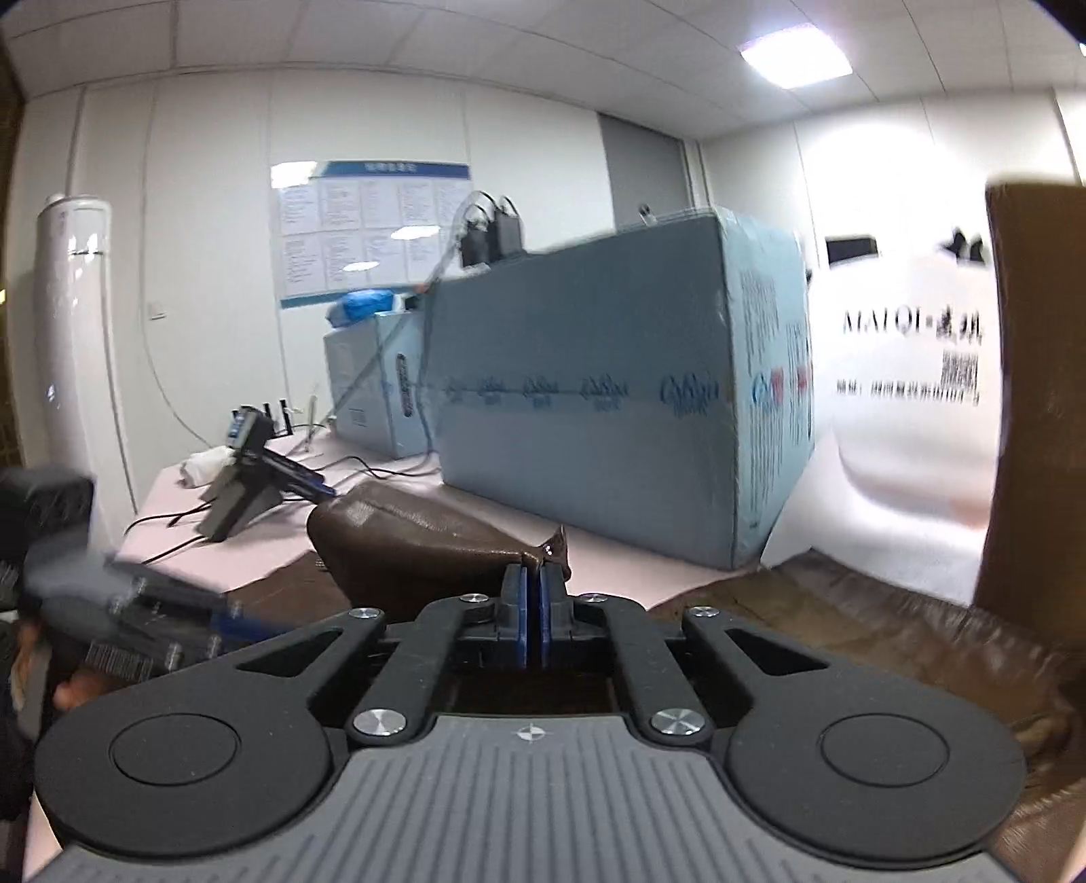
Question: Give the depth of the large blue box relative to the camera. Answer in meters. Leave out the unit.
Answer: 0.43

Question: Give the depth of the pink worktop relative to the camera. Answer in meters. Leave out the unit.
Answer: 0.50

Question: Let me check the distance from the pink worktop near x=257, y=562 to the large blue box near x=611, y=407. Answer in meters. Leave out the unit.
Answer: 0.41

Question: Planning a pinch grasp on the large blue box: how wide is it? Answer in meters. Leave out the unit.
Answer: 0.27

